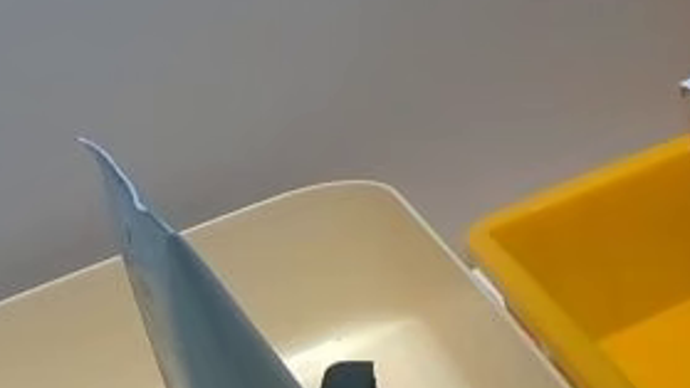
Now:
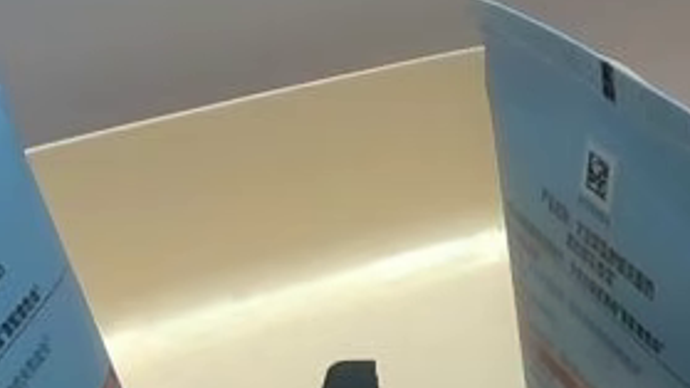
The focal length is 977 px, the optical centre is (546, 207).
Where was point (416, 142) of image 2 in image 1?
[254, 279]
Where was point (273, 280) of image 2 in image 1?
out of view
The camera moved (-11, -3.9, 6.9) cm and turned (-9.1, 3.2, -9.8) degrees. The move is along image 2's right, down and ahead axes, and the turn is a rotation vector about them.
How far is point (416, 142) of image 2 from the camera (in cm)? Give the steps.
Same point in image 1: (254, 279)
Lens distortion: small
Corrected for the turn = (254, 279) rotated by (9.1, -3.2, 9.8) degrees = (197, 67)
Shift in x = 197 - 416 = -219 px
Pixels from centre = 197 - 546 = -349 px
Depth = (focal length * move right - pixels from centre * move ahead) / shift = (977 * (-11) - (-349) * 6.9) / (-219) = (-10747 - (-2408.1)) / (-219) = -8338.9 / (-219) = 38.1 cm
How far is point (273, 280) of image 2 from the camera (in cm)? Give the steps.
Same point in image 1: out of view, so can't triangulate
Depth by eye ~ 37.7 cm
